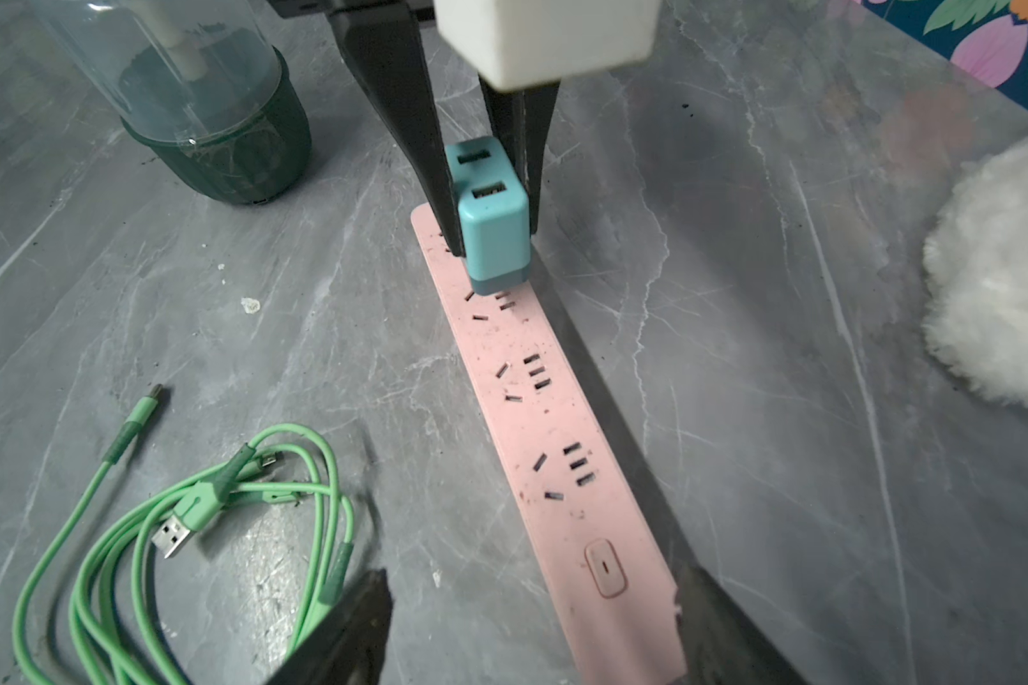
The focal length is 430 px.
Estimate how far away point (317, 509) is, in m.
0.194
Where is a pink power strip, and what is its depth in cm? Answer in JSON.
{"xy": [557, 440], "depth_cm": 17.6}
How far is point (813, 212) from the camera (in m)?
0.268
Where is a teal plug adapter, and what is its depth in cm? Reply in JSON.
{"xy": [491, 233], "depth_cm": 15.6}
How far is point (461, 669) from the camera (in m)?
0.171
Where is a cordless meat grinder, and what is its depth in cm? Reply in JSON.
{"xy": [200, 94], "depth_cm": 21.6}
